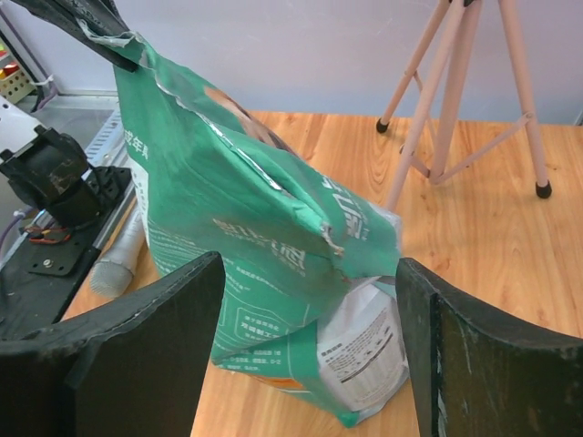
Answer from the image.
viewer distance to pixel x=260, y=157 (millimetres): 160
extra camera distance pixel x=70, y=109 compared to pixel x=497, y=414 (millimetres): 739
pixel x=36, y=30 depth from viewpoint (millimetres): 740
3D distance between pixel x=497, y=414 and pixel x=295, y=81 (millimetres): 688
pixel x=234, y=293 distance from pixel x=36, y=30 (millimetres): 767
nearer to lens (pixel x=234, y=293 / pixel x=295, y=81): pixel x=234, y=293
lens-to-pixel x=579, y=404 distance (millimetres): 43
